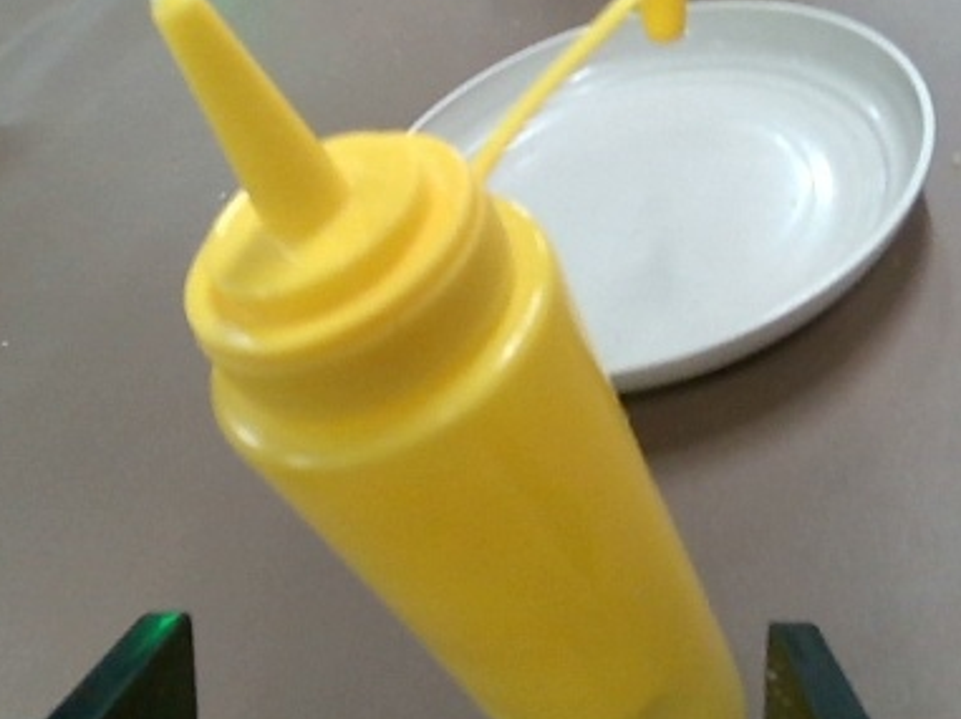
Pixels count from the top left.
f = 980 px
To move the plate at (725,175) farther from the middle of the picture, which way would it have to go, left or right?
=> Right
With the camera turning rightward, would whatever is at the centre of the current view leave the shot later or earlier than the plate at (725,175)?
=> Earlier
